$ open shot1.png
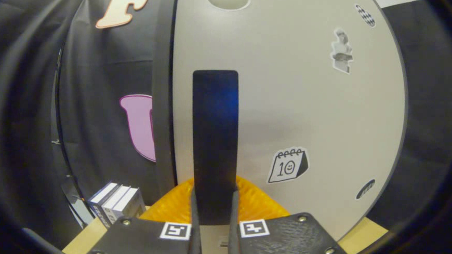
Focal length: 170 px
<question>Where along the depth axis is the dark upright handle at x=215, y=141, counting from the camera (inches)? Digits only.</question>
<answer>4.3</answer>
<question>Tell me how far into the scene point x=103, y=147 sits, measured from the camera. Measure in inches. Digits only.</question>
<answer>19.3</answer>
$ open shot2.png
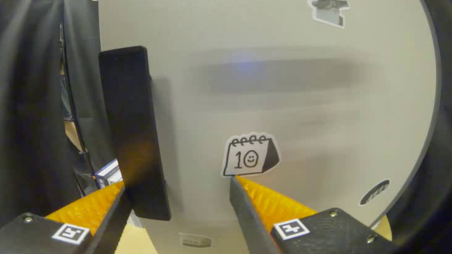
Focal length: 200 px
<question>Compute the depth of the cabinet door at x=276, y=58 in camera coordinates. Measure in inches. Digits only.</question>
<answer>4.7</answer>
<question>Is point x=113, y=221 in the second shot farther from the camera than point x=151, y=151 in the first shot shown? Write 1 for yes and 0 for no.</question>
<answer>0</answer>
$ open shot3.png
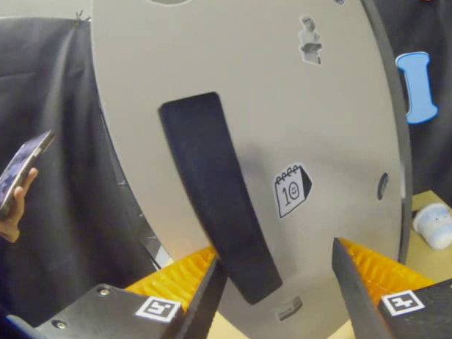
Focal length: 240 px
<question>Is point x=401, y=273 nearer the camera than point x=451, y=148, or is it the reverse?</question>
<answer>point x=401, y=273</answer>
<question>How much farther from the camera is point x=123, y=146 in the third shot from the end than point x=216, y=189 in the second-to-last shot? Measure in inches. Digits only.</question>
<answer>14.2</answer>
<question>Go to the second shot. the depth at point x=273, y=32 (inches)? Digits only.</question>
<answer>4.4</answer>
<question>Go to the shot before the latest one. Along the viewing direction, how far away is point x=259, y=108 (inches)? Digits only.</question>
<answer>5.1</answer>
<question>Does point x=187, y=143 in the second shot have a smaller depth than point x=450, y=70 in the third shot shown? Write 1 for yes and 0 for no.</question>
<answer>1</answer>
